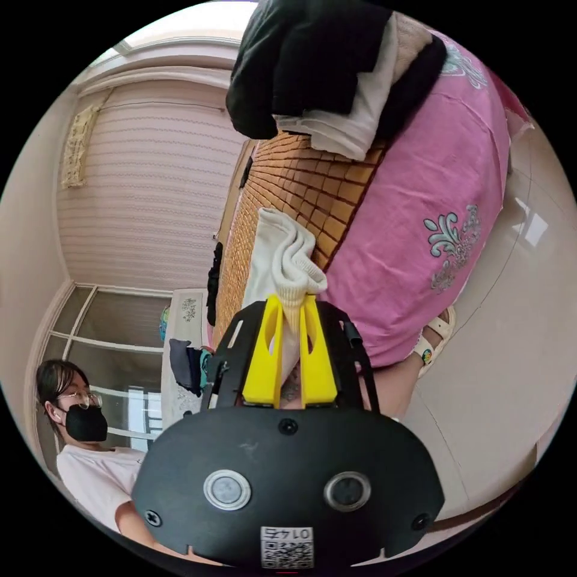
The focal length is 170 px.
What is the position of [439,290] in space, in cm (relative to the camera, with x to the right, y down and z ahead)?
(19.1, -0.6, 16.4)

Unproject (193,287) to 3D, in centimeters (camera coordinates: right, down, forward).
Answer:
(-144.6, -10.5, 229.1)

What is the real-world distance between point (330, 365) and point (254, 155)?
1.021 metres

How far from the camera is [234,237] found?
33.57 inches

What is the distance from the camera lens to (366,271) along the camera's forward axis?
16.2 cm

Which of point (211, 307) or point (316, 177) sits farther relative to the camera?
point (211, 307)

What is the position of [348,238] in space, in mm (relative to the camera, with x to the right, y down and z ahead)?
(67, -63, 179)

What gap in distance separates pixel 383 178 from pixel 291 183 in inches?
8.85

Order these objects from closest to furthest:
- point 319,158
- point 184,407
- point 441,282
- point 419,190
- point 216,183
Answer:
point 419,190 → point 441,282 → point 319,158 → point 184,407 → point 216,183

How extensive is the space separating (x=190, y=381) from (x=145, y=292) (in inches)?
76.73

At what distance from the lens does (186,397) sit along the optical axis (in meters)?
1.220

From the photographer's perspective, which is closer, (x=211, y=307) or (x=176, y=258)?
(x=211, y=307)

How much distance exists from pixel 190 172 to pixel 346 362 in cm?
212.2

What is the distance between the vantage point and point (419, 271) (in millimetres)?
133

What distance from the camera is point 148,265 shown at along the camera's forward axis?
1778mm

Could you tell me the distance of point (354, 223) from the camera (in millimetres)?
170

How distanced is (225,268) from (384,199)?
1.044 meters

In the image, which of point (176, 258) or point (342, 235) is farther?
point (176, 258)

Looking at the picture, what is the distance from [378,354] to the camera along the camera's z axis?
0.669 feet

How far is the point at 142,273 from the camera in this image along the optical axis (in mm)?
1805

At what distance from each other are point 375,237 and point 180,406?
182.1 cm

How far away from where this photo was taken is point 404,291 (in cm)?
14.7

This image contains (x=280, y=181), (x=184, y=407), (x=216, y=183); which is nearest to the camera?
(x=280, y=181)
